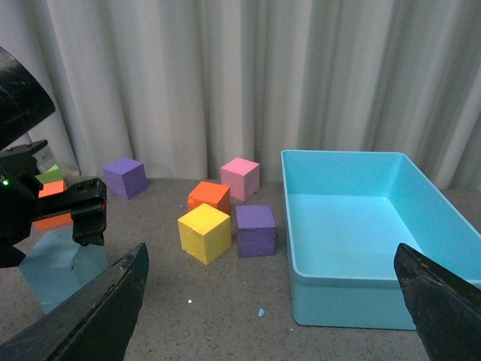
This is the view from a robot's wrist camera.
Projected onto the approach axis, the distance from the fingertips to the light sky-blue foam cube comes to 14.5cm.
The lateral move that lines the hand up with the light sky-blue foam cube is 19.6cm left.
